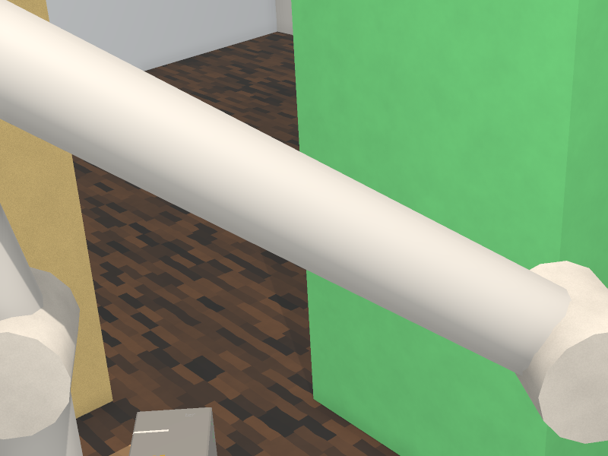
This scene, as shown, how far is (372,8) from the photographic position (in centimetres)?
151.0

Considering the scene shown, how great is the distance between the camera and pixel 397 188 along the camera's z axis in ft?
5.25

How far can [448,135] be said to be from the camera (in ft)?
4.83

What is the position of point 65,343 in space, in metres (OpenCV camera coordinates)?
(-0.138, 0.067, 0.560)

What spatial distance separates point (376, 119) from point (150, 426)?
1.17 m

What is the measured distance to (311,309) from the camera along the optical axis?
6.286 feet

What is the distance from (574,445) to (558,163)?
53.0 centimetres

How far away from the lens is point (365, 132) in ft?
5.31

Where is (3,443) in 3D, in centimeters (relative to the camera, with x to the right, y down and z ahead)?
(-17.9, 12.8, 57.6)

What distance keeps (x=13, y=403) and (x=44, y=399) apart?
0.02m

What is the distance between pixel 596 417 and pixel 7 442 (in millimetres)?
338

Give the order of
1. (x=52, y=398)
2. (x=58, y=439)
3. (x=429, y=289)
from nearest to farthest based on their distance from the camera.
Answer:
(x=429, y=289), (x=52, y=398), (x=58, y=439)

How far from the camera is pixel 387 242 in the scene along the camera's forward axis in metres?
0.50

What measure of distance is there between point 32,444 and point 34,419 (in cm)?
3.0

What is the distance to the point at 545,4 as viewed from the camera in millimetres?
1260

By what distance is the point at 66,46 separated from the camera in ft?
1.56

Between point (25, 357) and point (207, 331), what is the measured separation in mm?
1759

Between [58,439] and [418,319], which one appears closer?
[418,319]

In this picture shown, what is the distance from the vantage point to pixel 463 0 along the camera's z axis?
53.69 inches

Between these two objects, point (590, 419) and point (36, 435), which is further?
point (36, 435)

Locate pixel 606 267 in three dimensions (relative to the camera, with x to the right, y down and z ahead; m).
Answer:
(0.463, 0.061, 1.481)

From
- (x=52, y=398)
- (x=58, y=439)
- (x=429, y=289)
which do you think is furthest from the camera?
(x=58, y=439)
